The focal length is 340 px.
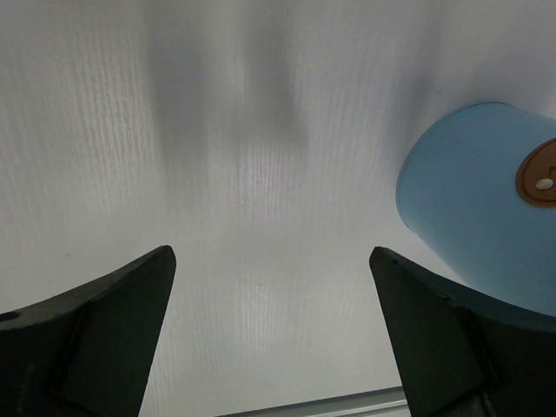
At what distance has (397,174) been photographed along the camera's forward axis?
0.734 feet

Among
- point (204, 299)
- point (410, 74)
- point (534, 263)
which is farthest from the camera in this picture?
point (204, 299)

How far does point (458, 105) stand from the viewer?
0.680ft

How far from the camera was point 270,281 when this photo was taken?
24.7 cm

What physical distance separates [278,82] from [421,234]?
0.135 meters

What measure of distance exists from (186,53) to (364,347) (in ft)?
0.917

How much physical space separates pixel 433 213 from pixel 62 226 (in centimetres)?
21.5

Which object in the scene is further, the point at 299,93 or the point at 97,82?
the point at 299,93

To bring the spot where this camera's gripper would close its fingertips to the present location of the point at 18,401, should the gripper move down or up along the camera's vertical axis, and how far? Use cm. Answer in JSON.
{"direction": "down", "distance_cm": 1.7}

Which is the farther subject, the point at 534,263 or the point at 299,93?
the point at 299,93

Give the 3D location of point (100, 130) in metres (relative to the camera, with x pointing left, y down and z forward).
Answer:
(0.092, -0.042, 0.173)

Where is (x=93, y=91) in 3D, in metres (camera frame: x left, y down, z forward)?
(0.090, -0.058, 0.163)

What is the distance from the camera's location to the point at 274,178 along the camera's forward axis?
0.207 m

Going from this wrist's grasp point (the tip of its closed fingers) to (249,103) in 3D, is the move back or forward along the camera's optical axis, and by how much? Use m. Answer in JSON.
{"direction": "forward", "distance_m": 0.032}

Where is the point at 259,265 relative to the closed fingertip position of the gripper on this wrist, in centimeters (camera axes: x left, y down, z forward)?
(1.2, 1.8, 8.9)

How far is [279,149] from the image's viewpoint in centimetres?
19.8

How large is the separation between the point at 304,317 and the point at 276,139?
15.2cm

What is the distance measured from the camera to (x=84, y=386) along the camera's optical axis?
0.262ft

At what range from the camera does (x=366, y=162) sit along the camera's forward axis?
0.214 metres

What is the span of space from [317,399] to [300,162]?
0.258m

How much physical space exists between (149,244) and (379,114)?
16.1 centimetres

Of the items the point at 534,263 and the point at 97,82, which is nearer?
the point at 534,263

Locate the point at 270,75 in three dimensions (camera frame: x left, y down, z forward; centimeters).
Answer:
(0.5, -7.1, 17.6)

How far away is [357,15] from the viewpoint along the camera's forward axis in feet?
0.559

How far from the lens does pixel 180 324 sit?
9.83 inches

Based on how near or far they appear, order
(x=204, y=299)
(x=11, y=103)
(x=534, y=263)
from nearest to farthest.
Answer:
(x=534, y=263) < (x=11, y=103) < (x=204, y=299)

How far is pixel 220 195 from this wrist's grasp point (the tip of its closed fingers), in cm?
7.1
